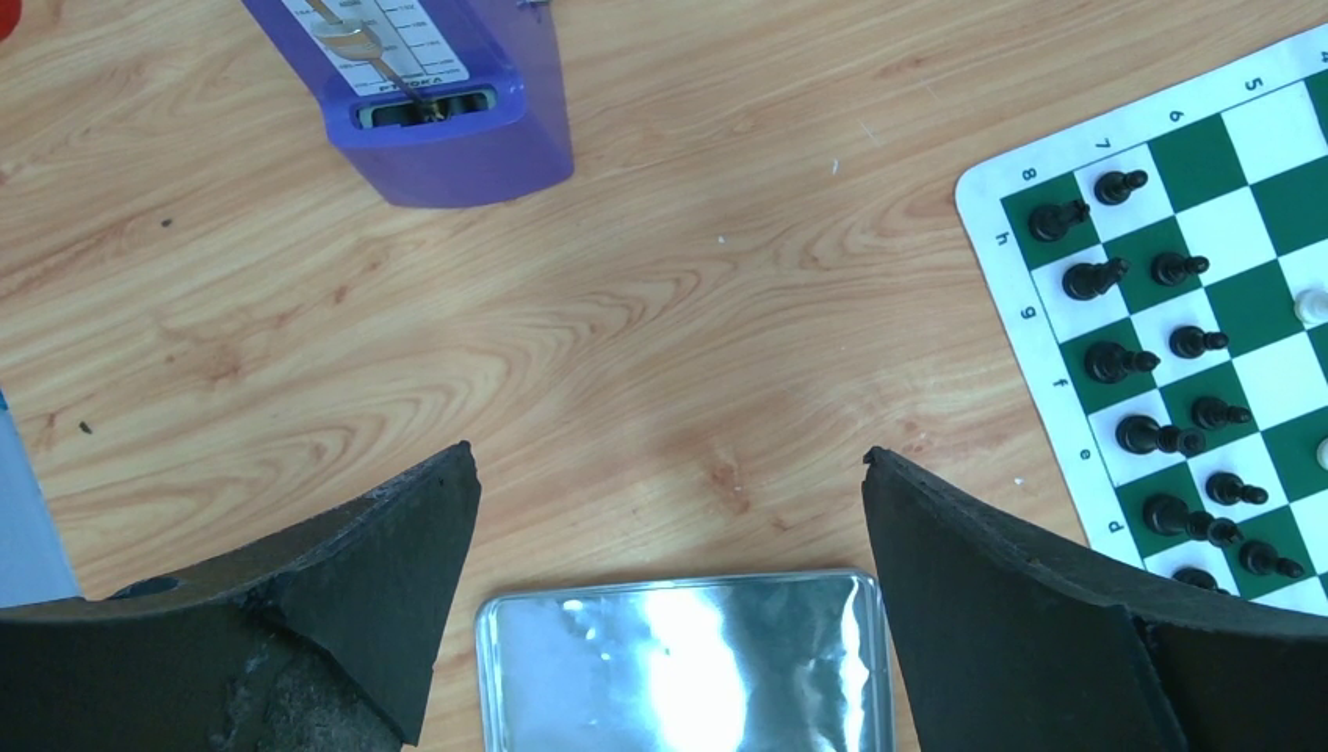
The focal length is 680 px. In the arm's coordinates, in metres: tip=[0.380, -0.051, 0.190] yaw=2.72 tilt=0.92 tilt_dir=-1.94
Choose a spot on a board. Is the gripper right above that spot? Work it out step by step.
Board: at (1223, 141)
Where the gripper would land: (691, 428)
Offset right in the picture ≈ 0.251 m
Offset up in the picture ≈ 0.140 m
Picture right, in the arm's axes = (cos(yaw), sin(yaw)) = (cos(2.72), sin(2.72)) = (-0.912, 0.409)
Picture up, in the arm's axes = (-sin(yaw), cos(yaw)) = (-0.409, -0.912)
Move = offset right * picture right + offset up * picture up = 0.251 * (-0.912, 0.409) + 0.140 * (-0.409, -0.912) = (-0.286, -0.025) m
Target = tip + move = (0.380, -0.051) + (-0.286, -0.025) = (0.094, -0.076) m
Distance to move = sqrt((-0.286)^2 + (-0.025)^2) = 0.287 m
Lined up (within 0.02 m)? 0.287 >= 0.02, so no
